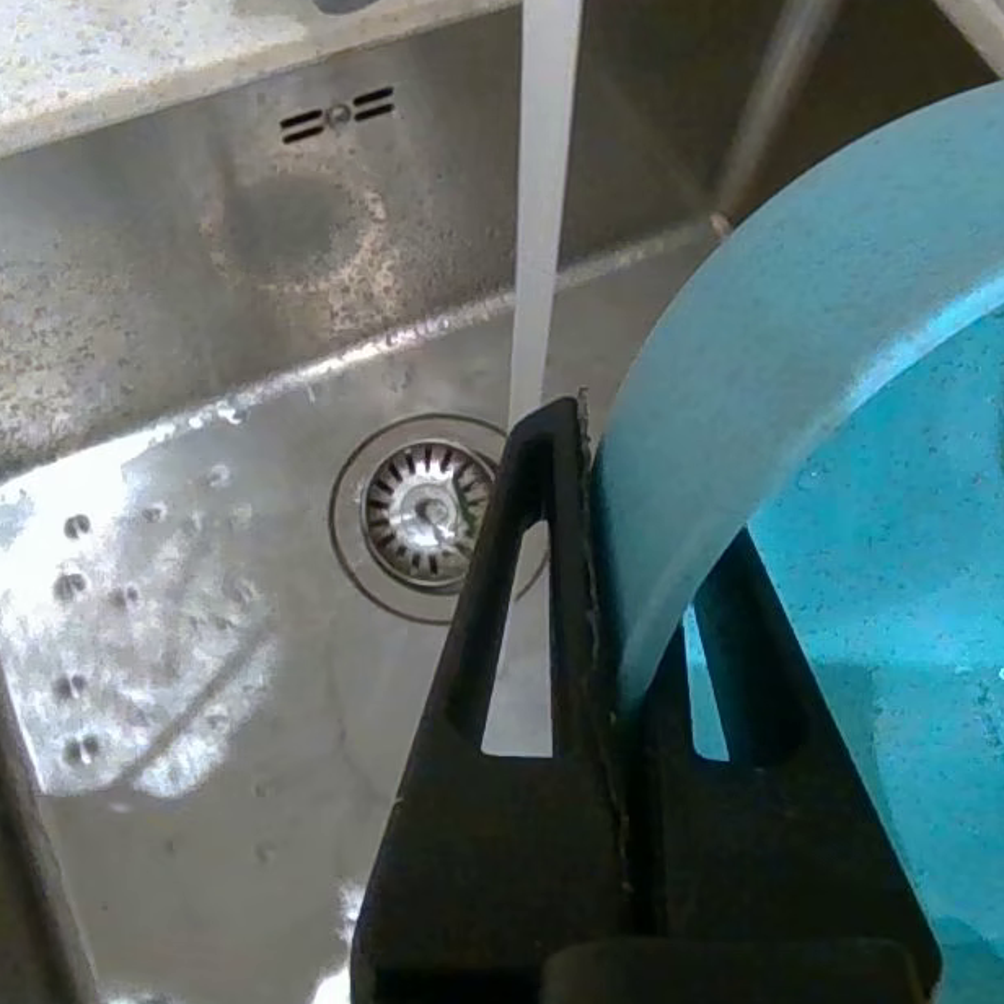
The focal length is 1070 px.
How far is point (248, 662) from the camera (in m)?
0.53
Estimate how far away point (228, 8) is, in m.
0.41
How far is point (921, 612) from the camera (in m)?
0.17
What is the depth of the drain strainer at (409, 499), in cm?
60.0
